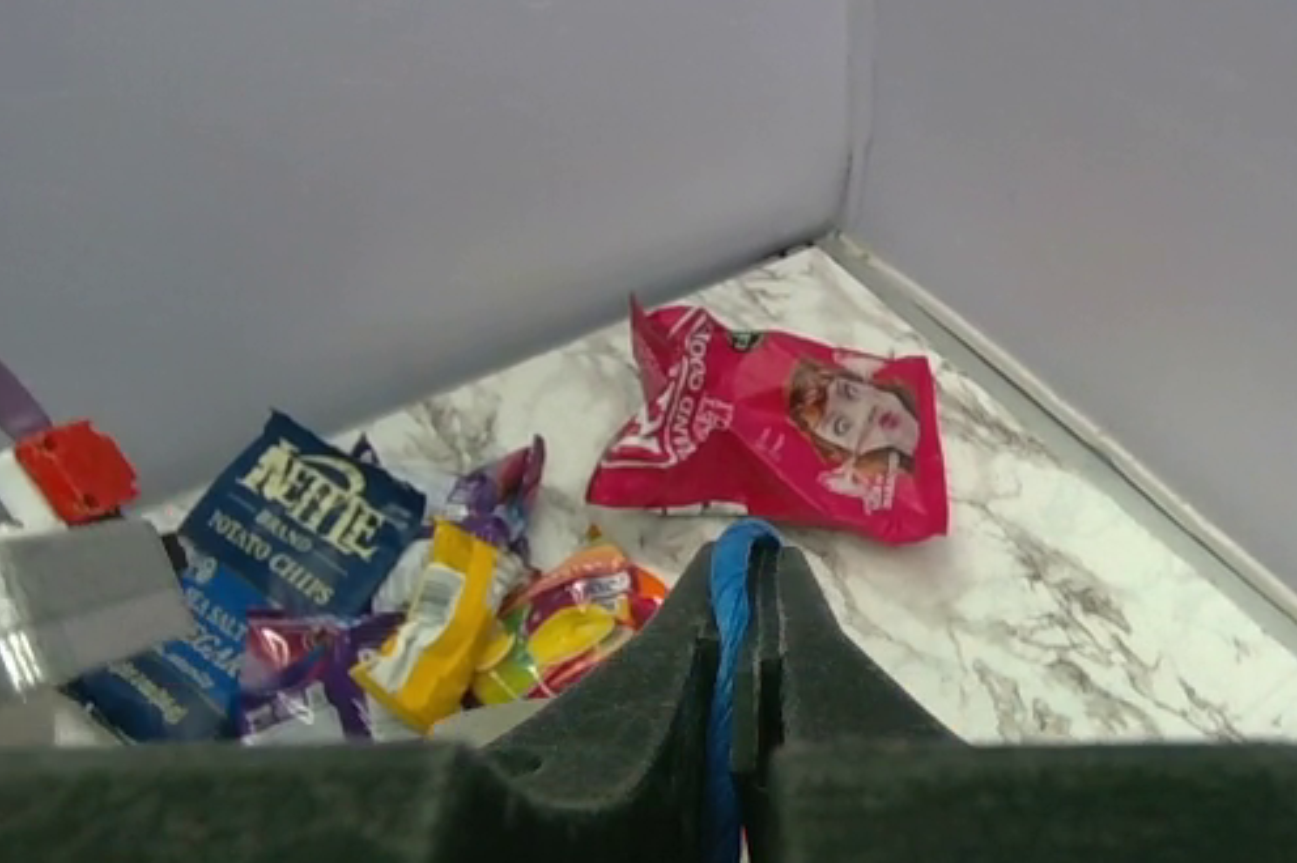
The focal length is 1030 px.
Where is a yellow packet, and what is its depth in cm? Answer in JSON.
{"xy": [419, 673], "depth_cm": 53.1}
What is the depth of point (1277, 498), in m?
0.64
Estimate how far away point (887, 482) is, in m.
0.68
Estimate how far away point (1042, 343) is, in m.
0.78
